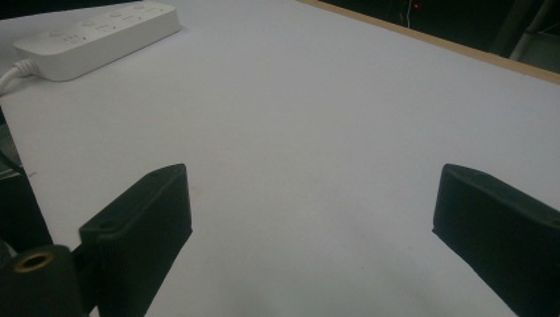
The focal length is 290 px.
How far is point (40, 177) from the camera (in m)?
0.210
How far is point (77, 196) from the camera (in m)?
0.198
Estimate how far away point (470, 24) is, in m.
1.356
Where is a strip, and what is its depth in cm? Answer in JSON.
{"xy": [99, 32], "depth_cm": 34.7}
